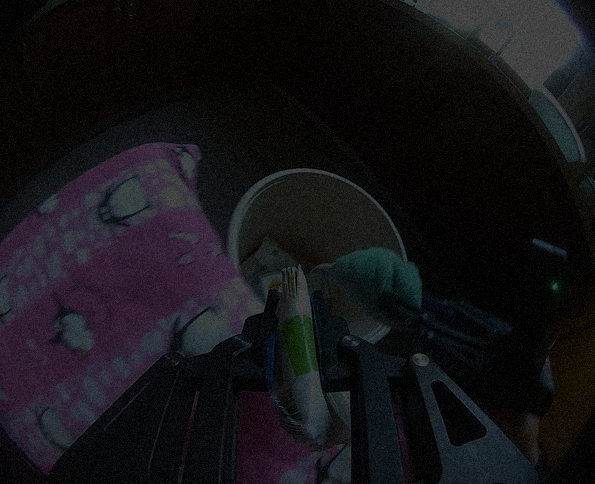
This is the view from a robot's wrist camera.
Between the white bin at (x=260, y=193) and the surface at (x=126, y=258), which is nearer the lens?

the surface at (x=126, y=258)

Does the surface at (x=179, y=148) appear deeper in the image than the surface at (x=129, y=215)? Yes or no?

yes

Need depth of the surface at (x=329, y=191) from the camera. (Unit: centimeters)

36.6 cm

